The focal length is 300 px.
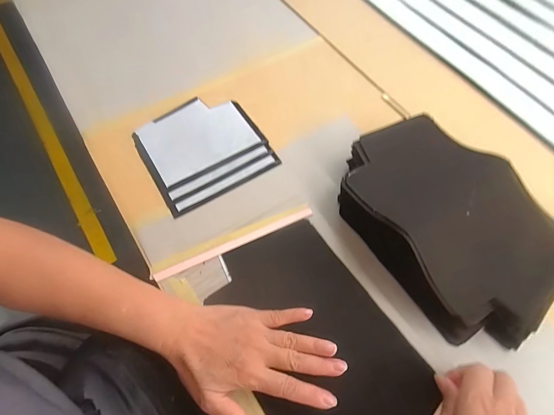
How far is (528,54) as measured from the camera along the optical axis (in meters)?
0.567

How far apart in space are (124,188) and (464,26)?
2.285 feet

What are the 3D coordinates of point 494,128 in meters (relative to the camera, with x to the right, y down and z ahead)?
(0.363, -0.132, 0.506)

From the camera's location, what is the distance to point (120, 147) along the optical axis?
0.470 meters

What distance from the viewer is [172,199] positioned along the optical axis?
1.352ft

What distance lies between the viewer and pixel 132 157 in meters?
0.482

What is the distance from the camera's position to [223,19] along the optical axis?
1012 mm

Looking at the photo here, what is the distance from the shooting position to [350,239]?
1.344 feet

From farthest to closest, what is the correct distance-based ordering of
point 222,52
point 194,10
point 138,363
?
point 222,52, point 194,10, point 138,363

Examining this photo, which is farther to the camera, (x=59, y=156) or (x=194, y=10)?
(x=59, y=156)

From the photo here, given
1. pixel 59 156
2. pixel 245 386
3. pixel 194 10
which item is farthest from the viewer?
pixel 59 156

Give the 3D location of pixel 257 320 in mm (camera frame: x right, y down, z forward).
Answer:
(-22, 123, 327)

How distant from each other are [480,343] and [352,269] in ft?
0.540

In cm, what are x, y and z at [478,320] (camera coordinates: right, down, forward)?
(21.6, 12.1, 32.5)

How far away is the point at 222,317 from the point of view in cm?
32.4

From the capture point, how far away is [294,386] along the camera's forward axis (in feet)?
0.971

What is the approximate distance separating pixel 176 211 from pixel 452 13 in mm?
651

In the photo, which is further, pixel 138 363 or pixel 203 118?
pixel 203 118

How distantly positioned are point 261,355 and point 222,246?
0.462 ft

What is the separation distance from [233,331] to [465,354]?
0.867 ft

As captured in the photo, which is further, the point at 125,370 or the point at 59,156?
the point at 59,156

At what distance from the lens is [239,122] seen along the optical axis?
473 millimetres

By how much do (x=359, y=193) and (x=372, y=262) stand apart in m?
0.095
